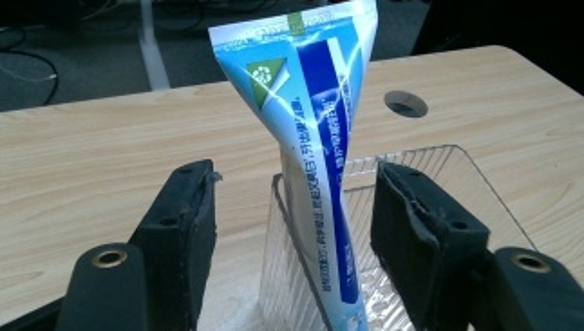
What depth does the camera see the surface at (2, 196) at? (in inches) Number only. 11
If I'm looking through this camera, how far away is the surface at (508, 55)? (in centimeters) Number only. 57
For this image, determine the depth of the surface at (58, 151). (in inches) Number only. 12
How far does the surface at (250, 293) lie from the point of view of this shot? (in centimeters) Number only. 26
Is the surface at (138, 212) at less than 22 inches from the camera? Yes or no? yes
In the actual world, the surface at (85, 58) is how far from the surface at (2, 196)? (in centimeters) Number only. 137
